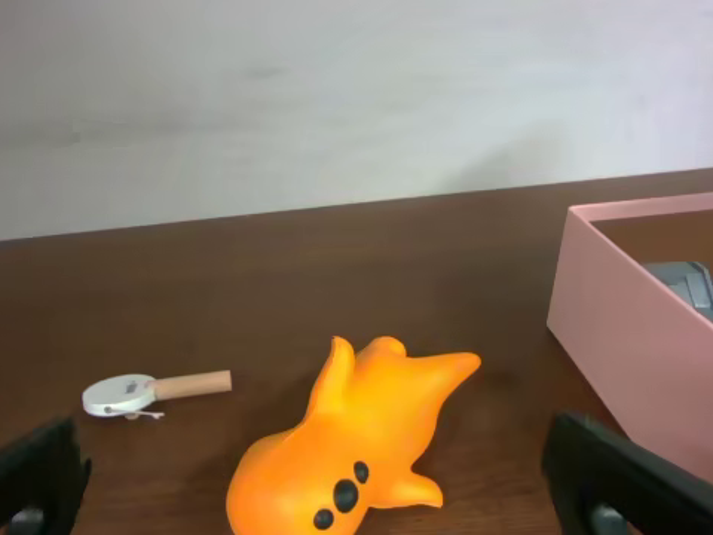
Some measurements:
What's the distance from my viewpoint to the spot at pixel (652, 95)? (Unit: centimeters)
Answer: 59.9
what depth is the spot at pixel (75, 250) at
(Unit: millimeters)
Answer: 555
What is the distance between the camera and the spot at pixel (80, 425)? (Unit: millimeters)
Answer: 319
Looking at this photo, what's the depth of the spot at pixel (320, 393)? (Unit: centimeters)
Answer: 24.3
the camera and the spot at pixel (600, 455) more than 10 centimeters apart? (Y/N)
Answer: N
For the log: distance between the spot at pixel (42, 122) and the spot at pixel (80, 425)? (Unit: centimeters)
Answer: 39.0
